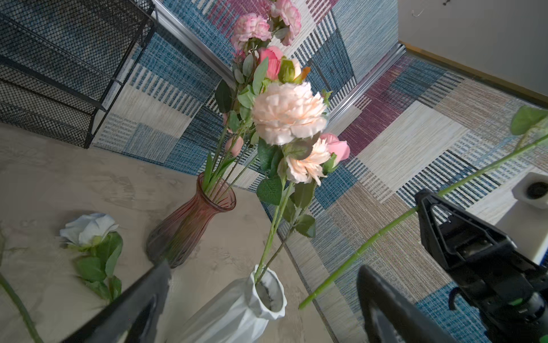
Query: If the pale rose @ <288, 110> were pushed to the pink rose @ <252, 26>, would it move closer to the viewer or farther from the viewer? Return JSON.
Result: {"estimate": "farther"}
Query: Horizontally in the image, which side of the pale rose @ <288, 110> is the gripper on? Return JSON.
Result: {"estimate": "left"}
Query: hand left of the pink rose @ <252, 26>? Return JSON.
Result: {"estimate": false}
